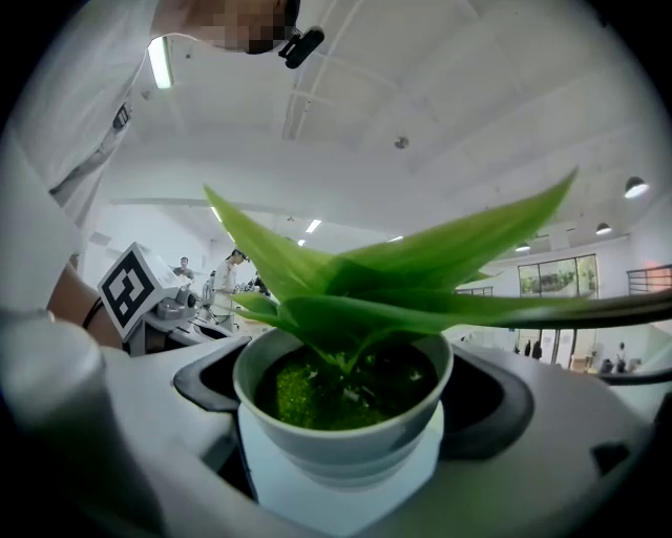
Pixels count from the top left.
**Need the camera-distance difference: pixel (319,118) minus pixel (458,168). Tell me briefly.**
-0.80 m.

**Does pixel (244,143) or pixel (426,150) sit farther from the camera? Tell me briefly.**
Pixel (426,150), I'd say.

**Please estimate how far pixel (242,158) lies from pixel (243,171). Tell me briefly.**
Close to 0.23 m.

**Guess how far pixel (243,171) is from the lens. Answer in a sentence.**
I'd estimate 1.82 m.

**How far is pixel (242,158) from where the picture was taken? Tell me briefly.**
Estimated at 1.79 m.

